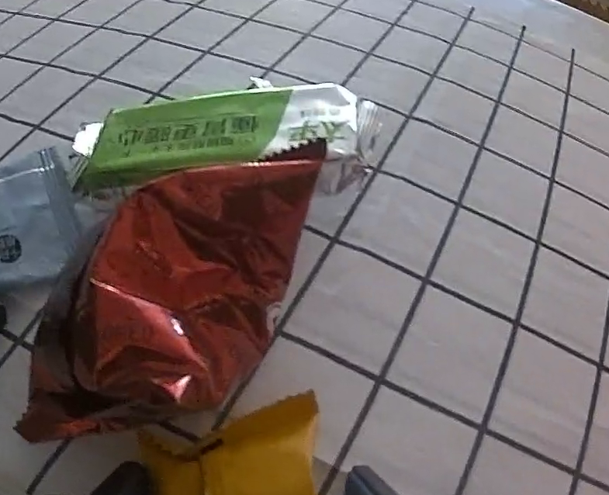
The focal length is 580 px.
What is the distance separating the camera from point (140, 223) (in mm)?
146

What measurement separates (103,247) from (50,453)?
0.07 metres

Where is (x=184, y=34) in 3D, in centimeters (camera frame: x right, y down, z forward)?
(-6.8, -12.8, 32.3)

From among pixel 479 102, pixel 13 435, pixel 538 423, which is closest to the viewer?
pixel 13 435

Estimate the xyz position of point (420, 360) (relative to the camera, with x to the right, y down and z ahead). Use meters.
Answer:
(0.041, 0.038, 0.195)

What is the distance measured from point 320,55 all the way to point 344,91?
9.6cm

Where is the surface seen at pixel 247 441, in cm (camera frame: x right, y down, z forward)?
(-1.5, 5.0, 14.5)

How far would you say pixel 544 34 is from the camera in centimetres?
37.8

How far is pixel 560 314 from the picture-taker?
8.46 inches

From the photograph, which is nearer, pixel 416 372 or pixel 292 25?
pixel 416 372

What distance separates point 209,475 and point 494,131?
0.23 metres

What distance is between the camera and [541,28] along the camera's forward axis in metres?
0.39

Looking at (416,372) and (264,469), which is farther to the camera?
(416,372)

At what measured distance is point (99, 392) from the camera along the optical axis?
123 mm

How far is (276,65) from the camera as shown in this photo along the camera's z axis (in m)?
0.30

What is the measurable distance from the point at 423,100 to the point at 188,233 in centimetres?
18.9

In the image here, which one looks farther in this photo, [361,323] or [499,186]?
[499,186]

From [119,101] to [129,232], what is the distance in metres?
0.16

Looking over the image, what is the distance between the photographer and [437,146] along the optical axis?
272 millimetres

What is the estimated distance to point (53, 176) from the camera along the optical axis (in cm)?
21.6

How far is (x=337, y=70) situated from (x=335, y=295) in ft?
0.49

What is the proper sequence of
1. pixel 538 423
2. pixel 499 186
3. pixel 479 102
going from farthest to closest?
pixel 479 102, pixel 499 186, pixel 538 423

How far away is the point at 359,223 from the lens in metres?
0.23
